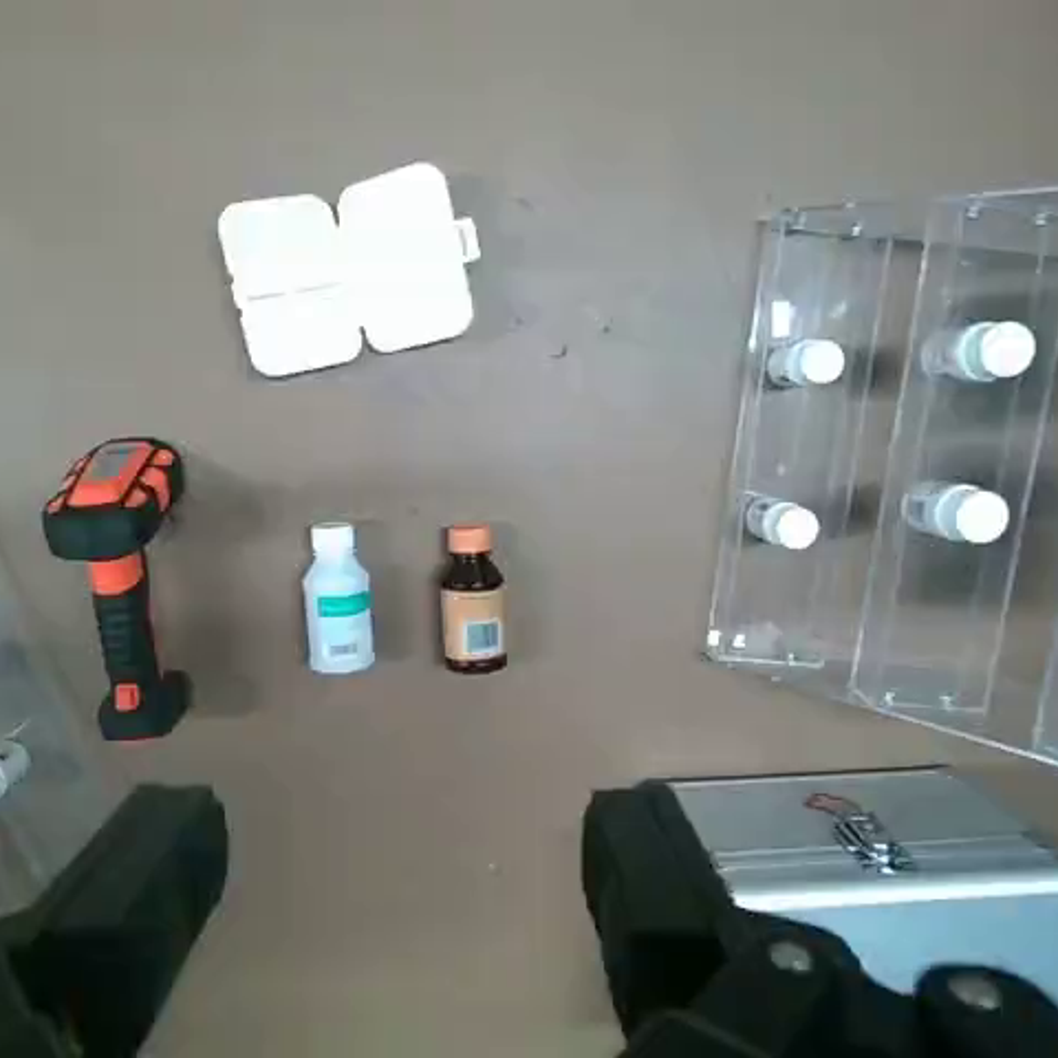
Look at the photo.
- what is distance of the barcode scanner to the camera
- Around 51.4 cm
- what is distance of the metal case to the camera
- Around 55.1 cm
- what is distance of the brown medicine bottle near (470, 598) to the camera
- Around 57.5 cm
- what is distance of the white medicine bottle near (333, 598) to the camera
- Around 57.1 cm
- what is distance of the white clamshell box to the camera
- Around 55.6 cm
